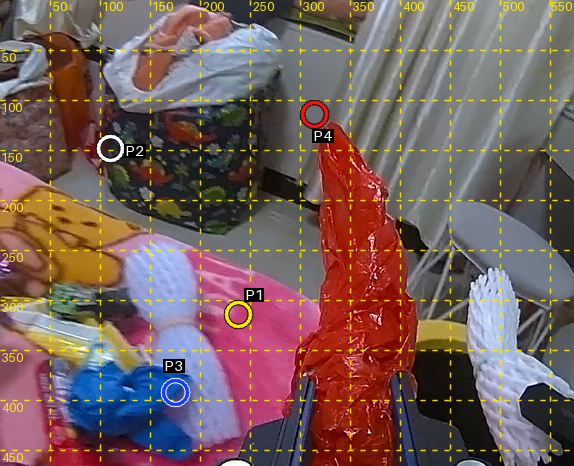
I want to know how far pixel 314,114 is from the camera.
about 145.5cm
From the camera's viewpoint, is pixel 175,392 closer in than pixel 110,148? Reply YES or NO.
YES
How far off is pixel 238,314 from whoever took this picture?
about 35.7cm
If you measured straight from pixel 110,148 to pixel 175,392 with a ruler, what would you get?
about 118.3cm
